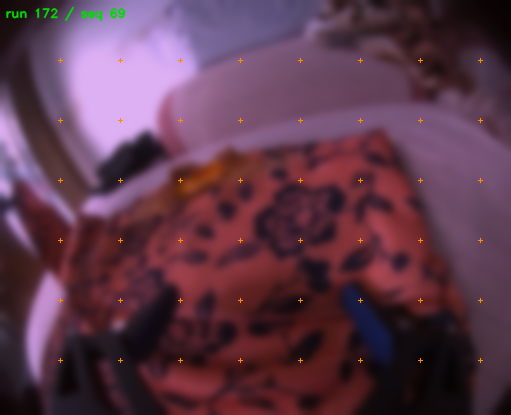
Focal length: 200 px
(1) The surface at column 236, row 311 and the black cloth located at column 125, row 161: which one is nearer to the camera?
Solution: the surface at column 236, row 311
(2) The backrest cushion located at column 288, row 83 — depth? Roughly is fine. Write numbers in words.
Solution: fourteen inches
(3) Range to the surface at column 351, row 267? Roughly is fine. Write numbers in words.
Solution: four inches
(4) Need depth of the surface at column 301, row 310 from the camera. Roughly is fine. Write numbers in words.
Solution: four inches
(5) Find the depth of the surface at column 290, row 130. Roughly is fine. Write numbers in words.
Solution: thirteen inches
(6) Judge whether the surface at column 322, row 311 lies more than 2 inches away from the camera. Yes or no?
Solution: yes
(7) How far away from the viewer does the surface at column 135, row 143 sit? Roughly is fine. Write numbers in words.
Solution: nineteen inches
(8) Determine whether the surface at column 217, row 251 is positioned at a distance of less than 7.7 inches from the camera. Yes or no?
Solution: yes
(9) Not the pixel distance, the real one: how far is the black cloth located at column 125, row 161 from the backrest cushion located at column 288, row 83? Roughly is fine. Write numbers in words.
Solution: nineteen inches
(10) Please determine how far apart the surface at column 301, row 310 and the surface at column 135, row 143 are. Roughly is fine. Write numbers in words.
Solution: twenty-five inches
